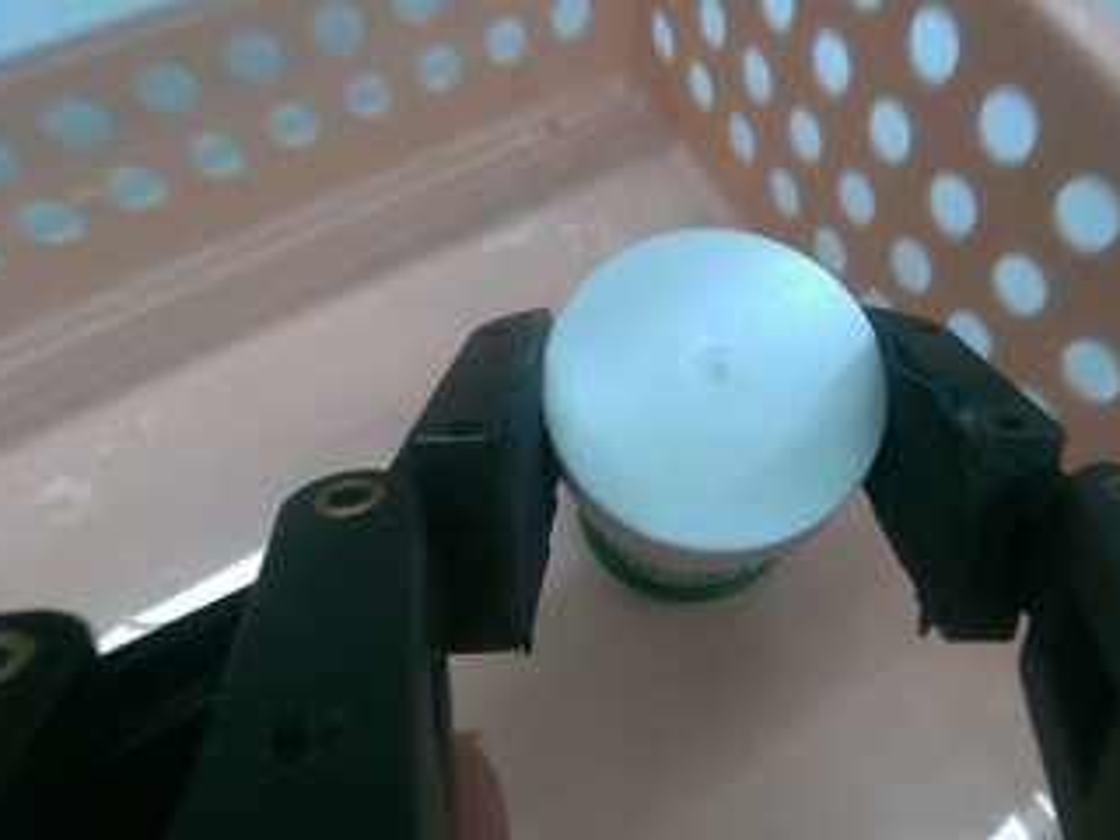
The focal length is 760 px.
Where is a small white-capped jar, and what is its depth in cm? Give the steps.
Pixel: (715, 397)
Endpoints: (578, 501), (843, 289)
Size in pixels = sqrt((843 - 578)**2 + (501 - 289)**2) = 339 px
Real size ~ 3.9 cm
Depth = focal length * real size / size in pixels = 760 * 3.9 / 339 = 8.7 cm
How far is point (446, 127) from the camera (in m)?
0.162
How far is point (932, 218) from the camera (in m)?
0.114
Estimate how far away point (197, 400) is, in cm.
14.7
